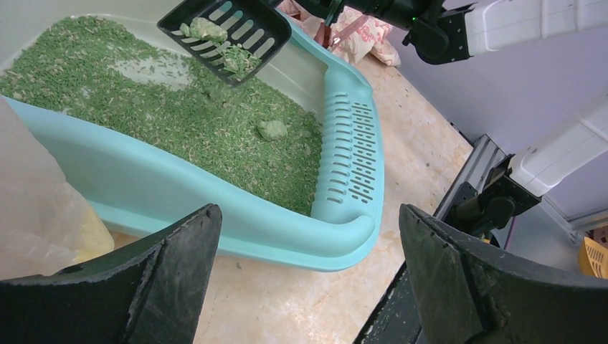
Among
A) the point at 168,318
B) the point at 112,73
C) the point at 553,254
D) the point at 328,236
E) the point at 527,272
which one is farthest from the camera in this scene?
the point at 553,254

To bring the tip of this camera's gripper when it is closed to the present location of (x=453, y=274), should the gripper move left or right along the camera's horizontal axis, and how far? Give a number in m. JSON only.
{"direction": "right", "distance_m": 0.043}

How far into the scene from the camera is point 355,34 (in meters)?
0.59

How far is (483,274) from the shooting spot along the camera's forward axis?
77 mm

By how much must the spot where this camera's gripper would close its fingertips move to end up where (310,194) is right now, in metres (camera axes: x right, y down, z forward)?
(0.001, 0.014, 0.303)

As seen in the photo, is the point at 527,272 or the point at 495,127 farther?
the point at 495,127

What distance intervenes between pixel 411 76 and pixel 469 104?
159 millimetres

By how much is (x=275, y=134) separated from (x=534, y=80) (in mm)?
586

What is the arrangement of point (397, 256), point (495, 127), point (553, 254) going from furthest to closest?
point (495, 127), point (553, 254), point (397, 256)

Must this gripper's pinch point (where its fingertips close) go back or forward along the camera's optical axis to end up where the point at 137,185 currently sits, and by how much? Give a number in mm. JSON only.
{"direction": "forward", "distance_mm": 79}

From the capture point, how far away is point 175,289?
10.0cm

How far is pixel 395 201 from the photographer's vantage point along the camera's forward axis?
1.741 feet

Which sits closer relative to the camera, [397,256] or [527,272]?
[527,272]

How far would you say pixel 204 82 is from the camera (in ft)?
1.52

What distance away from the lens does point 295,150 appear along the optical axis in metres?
0.48

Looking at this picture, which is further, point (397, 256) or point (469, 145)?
point (469, 145)

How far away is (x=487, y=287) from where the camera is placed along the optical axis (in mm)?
74

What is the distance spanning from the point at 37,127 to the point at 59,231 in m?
0.07

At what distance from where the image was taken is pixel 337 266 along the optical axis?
319 millimetres

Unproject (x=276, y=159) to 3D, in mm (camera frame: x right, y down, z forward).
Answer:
(-48, -18, 452)

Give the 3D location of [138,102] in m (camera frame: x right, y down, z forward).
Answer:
(-0.224, -0.090, 0.402)

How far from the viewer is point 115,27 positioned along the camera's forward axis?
1.434 feet

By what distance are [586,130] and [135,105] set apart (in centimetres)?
56.3

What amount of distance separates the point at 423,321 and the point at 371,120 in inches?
13.47

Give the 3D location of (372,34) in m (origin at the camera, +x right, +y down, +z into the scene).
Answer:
(0.128, -0.277, 0.620)

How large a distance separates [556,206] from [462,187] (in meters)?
0.32

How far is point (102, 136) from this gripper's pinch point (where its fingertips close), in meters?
0.16
